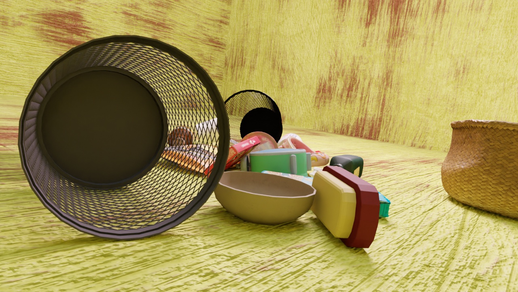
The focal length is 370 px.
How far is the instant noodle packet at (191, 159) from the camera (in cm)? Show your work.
Endpoints: (165, 147), (214, 162)
Real size ~ 12.1 cm
Size in the image = sqrt((214 - 165)**2 + (162 - 147)**2) = 51 px
Depth = focal length * real size / size in the image = 370 * 12.1 / 51 = 87.8 cm
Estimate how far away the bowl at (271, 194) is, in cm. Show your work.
Endpoints: (214, 190), (311, 206)
Real size ~ 14.5 cm
Size in the image = sqrt((311 - 214)**2 + (206 - 190)**2) = 98 px
Depth = focal length * real size / size in the image = 370 * 14.5 / 98 = 54.7 cm
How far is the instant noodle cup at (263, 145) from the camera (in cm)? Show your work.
Endpoints: (240, 168), (274, 139)
Real size ~ 11.0 cm
Size in the image = sqrt((274 - 240)**2 + (168 - 139)**2) = 45 px
Depth = focal length * real size / size in the image = 370 * 11.0 / 45 = 90.4 cm
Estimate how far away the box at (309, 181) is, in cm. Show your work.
Endpoints: (265, 170), (387, 217)
Real size ~ 23.3 cm
Size in the image = sqrt((387 - 265)**2 + (217 - 170)**2) = 131 px
Depth = focal length * real size / size in the image = 370 * 23.3 / 131 = 65.8 cm
